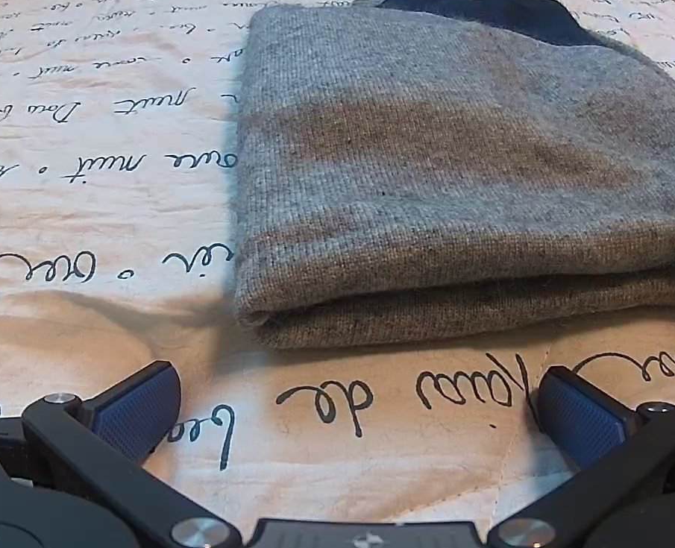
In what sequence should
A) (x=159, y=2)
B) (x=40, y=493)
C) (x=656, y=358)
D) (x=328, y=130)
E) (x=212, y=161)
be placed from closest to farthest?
(x=40, y=493) < (x=656, y=358) < (x=328, y=130) < (x=212, y=161) < (x=159, y=2)

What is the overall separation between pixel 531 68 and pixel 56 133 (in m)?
0.231

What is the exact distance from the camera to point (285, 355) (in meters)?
0.147

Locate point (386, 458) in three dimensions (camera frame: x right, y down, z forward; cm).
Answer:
(1.1, 4.3, 12.5)

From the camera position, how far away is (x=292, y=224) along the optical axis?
144 millimetres

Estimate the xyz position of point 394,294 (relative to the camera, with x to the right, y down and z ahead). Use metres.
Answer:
(0.015, 0.005, 0.144)

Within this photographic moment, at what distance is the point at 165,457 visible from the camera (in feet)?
0.409

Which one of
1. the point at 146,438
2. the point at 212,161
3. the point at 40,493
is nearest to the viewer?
the point at 40,493

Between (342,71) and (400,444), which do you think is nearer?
(400,444)

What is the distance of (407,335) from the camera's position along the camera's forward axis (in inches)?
5.77

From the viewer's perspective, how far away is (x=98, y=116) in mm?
262

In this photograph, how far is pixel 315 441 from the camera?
12.8cm

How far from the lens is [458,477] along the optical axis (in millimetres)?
121

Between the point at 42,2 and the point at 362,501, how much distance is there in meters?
0.610

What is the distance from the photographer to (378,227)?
0.463 feet

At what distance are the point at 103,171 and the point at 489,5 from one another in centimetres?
24.4

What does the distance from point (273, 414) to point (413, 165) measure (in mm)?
87

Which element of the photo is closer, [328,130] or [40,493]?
[40,493]

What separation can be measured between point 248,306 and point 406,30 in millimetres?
167

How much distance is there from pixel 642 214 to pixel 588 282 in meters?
0.028

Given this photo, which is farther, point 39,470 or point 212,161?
point 212,161

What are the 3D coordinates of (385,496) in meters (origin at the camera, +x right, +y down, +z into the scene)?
(0.010, 0.050, 0.118)

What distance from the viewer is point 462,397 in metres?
0.137
